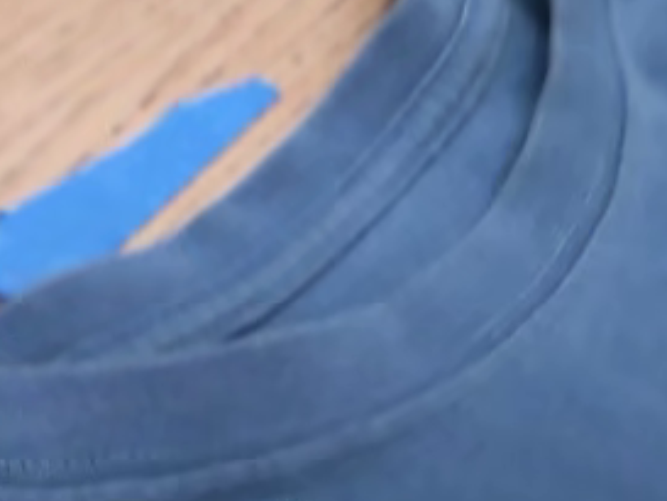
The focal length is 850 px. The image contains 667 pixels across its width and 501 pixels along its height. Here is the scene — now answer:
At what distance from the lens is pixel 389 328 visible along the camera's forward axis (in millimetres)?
129

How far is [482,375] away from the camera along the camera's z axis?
0.127 m

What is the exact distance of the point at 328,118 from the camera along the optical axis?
15.2cm

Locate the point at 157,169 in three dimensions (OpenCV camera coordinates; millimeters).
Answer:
(-31, -14, 147)

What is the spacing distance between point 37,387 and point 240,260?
0.132 ft

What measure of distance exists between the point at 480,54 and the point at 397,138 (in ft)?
0.082

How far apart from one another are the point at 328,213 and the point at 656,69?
0.074 meters

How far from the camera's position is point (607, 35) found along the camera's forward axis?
172 mm

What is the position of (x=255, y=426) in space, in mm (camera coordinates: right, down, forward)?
(-11, 24, 114)

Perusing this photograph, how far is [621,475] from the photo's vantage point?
122 millimetres

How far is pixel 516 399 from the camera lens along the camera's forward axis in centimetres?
12.6

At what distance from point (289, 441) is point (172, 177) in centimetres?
5.5

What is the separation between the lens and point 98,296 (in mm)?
124

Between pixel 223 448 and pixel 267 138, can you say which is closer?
pixel 223 448

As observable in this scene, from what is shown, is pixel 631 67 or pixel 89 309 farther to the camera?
pixel 631 67

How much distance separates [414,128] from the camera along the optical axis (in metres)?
0.153

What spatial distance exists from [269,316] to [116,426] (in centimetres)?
3.0

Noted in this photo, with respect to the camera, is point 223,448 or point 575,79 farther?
point 575,79

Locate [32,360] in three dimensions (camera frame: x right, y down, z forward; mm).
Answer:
(-42, 16, 115)

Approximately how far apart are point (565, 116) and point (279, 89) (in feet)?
0.167

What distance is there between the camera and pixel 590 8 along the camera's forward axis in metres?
0.173
